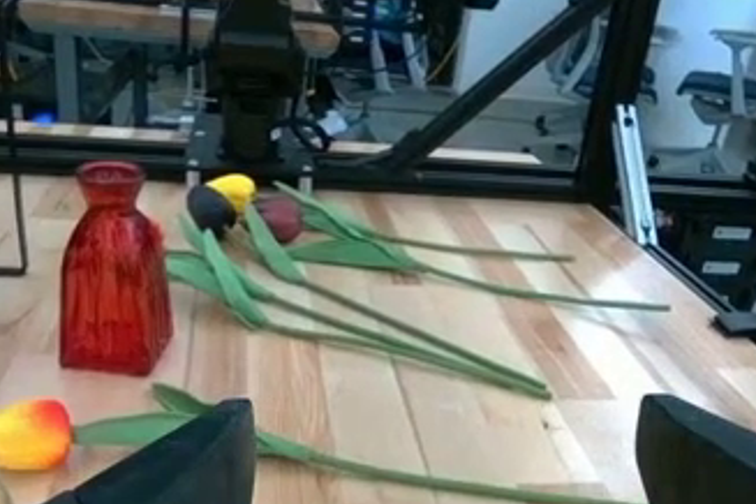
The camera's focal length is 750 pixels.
1. As the camera sees it, are both 'the gripper isn't right of the red vase' and 'the red vase isn't left of the gripper' true?
No.
2. Which side of the image, left or right, is nearer to the leaf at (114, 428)?
Left.
3. In a top-to-bottom list of what's in the photo, would the red vase be placed ahead of the leaf?
Yes.
4. Which gripper side, right or left, should face the leaf for a sideways push, as the camera sees it?
Left.
5. With a left-right mirroring error, which side of the gripper would the red vase show up on in the camera image, right or left?
Right.
6. If pixel rows were numbered from the bottom of the photo upward, which of the red vase or the leaf would sit on a lower-numbered row?
The leaf.
